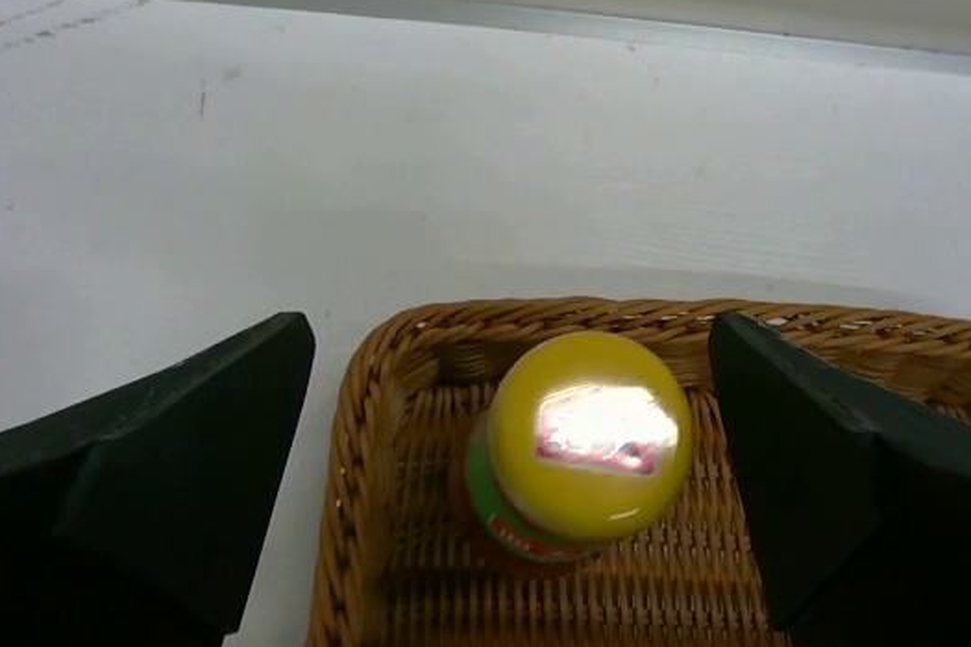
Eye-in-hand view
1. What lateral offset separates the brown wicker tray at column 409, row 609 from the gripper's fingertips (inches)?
1.6 to the left
